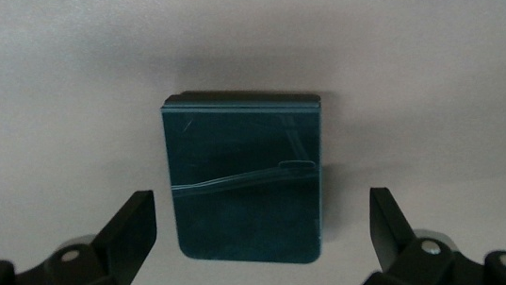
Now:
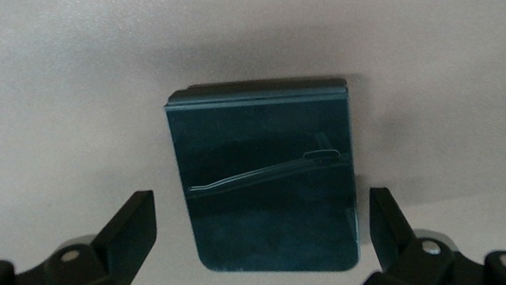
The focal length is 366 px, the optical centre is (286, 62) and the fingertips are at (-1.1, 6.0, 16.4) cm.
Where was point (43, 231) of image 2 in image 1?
[34, 216]
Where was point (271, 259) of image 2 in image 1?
[244, 250]
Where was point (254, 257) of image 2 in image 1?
[229, 247]
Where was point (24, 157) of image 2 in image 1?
[22, 145]
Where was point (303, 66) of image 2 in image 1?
[284, 81]
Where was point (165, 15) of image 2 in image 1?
[167, 28]
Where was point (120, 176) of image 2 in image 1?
[111, 168]
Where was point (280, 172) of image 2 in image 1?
[259, 178]
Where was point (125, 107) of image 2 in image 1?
[123, 106]
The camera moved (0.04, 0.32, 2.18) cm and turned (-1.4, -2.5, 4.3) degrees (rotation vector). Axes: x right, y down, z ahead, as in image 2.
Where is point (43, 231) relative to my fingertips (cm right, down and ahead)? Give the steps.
In image 1: (34, 216)
Lens distortion: small
Corrected for the turn = (34, 216) rotated by (1.4, 2.5, -4.3) degrees = (71, 219)
Parallax in x = 71 - 43 = 28 px
Pixels from centre = 71 - 286 = -215 px
Depth = (focal length × move right - pixels from centre × move ahead) / parallax = (366 × 0.04 - (-215) × 2.18) / 28 = (14.64 - (-468.7)) / 28 = 483.34 / 28 = 17.3 cm
Right of the camera ≈ -11.6 cm
Down from the camera ≈ 8.1 cm
Offset = (right, down, depth) - fingertips = (-11.6, 8.1, 17.3) - (-1.1, 6.0, 16.4) = (-10.5, 2.1, 0.9) cm
Is that point where the fingertips would close? no
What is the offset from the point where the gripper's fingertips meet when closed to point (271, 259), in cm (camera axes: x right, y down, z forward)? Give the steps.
In image 1: (244, 250)
Lens distortion: small
Corrected for the turn = (244, 250) rotated by (1.4, 2.5, -4.3) degrees = (274, 240)
Parallax in y = 240 - 259 = -19 px
Pixels from centre = 240 - 62 = 178 px
Depth = (focal length × move down - pixels from centre × move ahead) / parallax = (366 × 0.32 - 178 × 2.18) / (-19) = (117.12 - 388.04) / (-19) = -270.92 / (-19) = 14.3 cm
Right of the camera = (x - centre x) × depth / focal length = (271 - 286) × 14.3 / 366 = -0.6 cm
Down from the camera = (y - centre y) × depth / focal length = (259 - 62) × 14.3 / 366 = 7.7 cm
Offset = (right, down, depth) - fingertips = (-0.6, 7.7, 14.3) - (-1.1, 6.0, 16.4) = (0.5, 1.7, -2.1) cm
Is that point where the fingertips would close? maybe
